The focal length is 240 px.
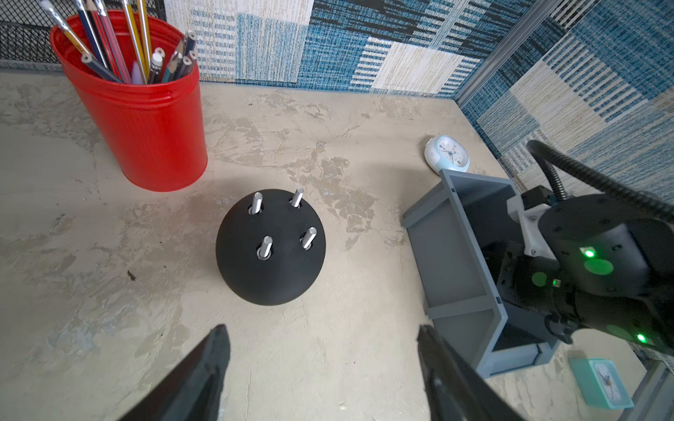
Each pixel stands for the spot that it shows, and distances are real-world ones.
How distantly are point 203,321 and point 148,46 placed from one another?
10.98 inches

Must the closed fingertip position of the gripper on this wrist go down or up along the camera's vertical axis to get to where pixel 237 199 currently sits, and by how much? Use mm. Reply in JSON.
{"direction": "up", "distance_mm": 57}

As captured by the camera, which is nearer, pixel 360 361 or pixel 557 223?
pixel 557 223

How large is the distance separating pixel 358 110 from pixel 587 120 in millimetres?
513

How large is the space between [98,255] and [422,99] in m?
0.744

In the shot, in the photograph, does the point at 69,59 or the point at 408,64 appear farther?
the point at 408,64

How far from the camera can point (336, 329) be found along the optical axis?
0.301 metres

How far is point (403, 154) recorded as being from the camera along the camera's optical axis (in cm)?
52.1

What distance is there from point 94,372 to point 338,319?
9.64 inches

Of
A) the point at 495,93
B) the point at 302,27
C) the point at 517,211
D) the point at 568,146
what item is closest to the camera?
the point at 517,211

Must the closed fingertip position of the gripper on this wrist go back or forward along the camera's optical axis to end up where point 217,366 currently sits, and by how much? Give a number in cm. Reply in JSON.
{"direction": "back", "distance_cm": 2.3}

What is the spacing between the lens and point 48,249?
0.244 meters

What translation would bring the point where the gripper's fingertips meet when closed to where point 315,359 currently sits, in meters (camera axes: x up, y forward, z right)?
(-0.120, 0.182, -0.013)

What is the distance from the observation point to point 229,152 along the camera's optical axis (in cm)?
37.4

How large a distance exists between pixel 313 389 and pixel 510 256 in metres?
0.274

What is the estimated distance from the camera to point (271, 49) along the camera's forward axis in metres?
0.457

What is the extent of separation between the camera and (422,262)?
38.3cm

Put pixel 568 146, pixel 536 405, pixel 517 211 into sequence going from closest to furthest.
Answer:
pixel 517 211, pixel 536 405, pixel 568 146

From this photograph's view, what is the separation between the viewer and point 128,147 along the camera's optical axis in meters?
0.247

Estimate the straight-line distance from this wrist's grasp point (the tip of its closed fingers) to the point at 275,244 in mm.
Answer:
122

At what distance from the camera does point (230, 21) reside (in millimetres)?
397

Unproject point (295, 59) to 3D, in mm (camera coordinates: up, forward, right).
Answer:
(282, 491, -64)

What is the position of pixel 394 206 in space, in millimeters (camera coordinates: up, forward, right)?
(-3, 439, 126)

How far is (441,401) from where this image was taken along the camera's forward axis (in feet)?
0.269

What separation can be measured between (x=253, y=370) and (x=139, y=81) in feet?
1.043

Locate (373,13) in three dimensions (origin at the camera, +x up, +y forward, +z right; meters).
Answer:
(0.357, 0.470, 0.095)
